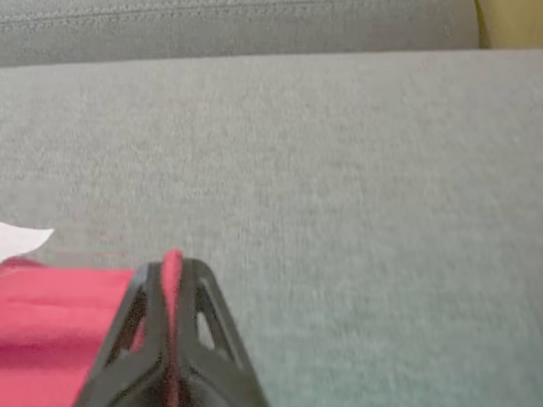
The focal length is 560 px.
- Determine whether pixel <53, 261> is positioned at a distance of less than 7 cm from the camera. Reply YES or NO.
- NO
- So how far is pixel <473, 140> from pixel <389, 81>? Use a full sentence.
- A string stretched from pixel <473, 140> to pixel <389, 81> would measure 5.7 cm.
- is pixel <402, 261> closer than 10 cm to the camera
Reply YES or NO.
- NO
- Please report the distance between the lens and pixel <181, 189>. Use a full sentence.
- The distance from the camera to pixel <181, 189> is 20.0 cm.
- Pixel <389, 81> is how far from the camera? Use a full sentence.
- From the viewpoint of this photo, pixel <389, 81> is 27.1 cm away.
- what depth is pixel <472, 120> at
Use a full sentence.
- The estimated depth of pixel <472, 120> from the camera is 24.0 cm.
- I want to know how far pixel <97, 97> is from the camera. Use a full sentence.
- Seen from the camera, pixel <97, 97> lies at a depth of 25.5 cm.
